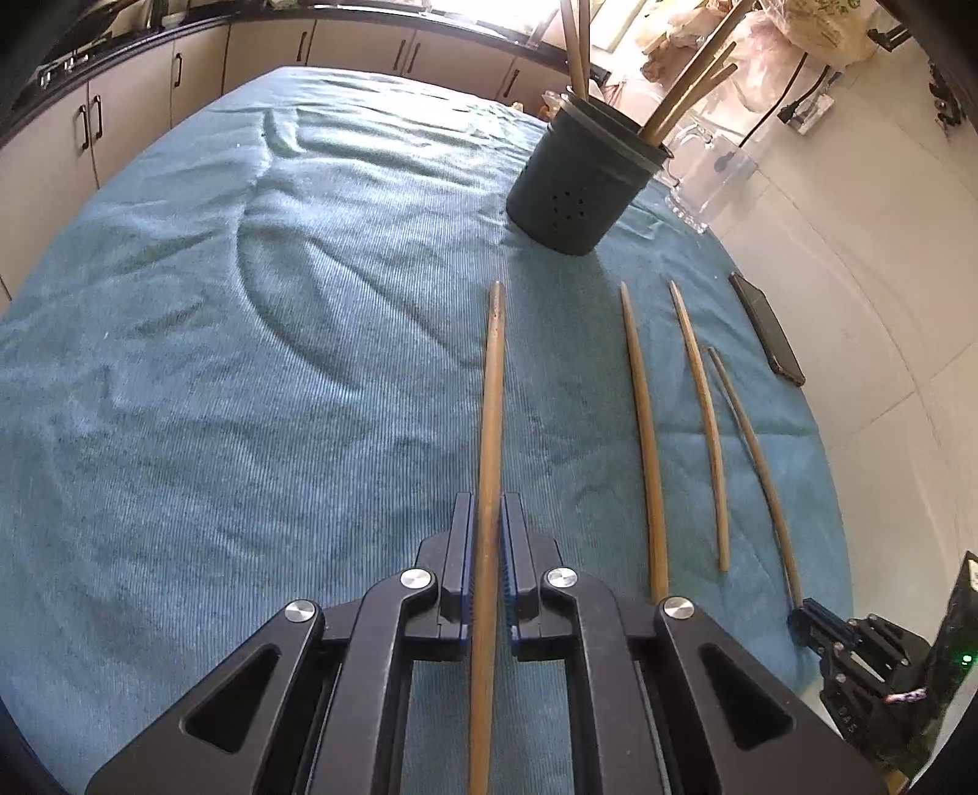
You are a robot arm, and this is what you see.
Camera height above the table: 4.8 inches
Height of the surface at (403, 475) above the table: 0.0 inches
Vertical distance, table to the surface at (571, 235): 0.6 inches
